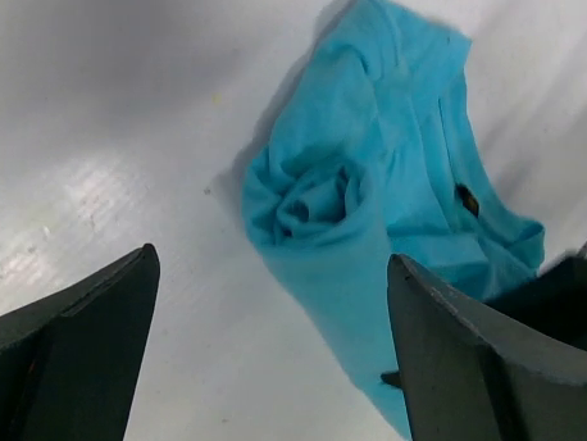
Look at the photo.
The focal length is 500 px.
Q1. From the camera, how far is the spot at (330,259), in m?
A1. 0.234 meters

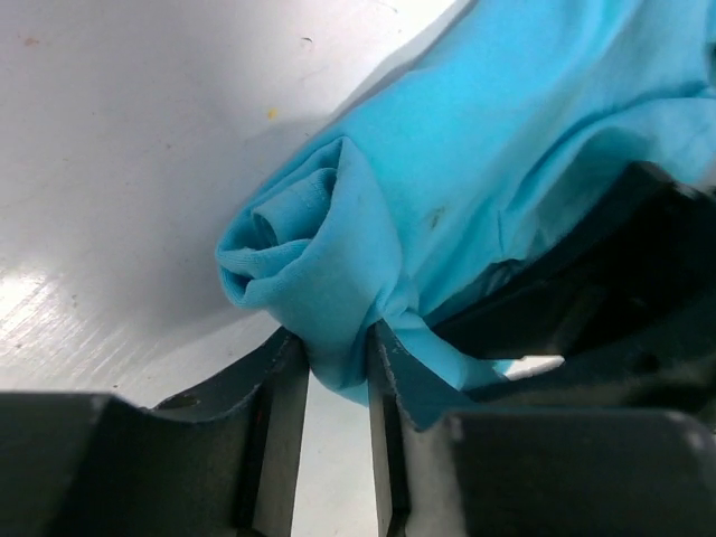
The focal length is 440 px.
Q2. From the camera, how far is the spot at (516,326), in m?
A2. 0.195 meters

